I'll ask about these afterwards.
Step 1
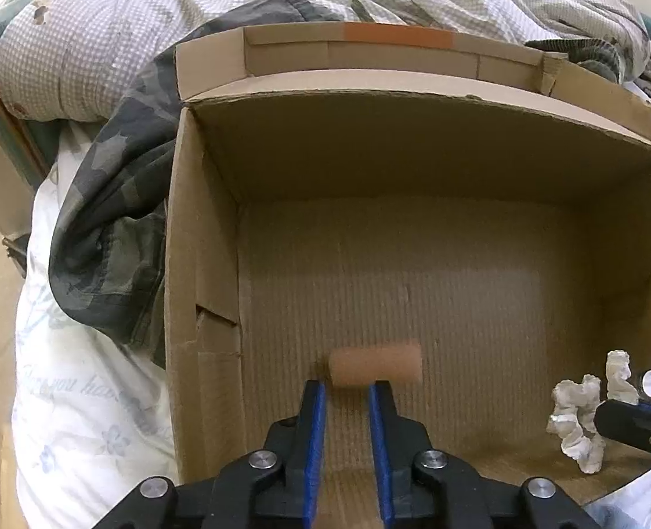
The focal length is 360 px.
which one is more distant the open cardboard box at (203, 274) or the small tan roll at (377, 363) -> the small tan roll
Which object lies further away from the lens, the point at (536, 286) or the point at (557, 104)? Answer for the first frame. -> the point at (536, 286)
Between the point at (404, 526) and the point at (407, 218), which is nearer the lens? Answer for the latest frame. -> the point at (404, 526)
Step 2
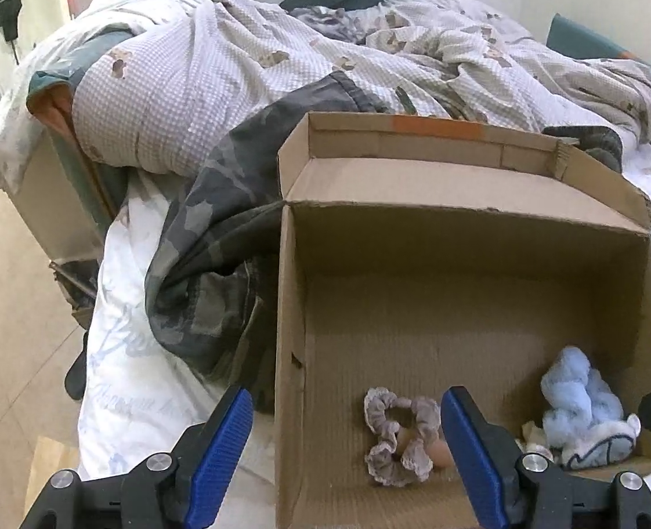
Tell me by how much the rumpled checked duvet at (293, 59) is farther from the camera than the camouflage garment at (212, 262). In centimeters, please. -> approximately 15.1 cm
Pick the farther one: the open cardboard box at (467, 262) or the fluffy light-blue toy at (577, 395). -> the open cardboard box
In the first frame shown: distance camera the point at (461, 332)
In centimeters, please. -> approximately 21.1 cm
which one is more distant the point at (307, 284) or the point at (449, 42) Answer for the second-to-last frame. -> the point at (449, 42)
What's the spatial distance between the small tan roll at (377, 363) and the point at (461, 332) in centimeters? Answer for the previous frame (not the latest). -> approximately 6.4 cm
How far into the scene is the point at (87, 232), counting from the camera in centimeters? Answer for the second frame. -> approximately 74.9 cm
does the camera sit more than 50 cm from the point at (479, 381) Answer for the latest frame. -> no
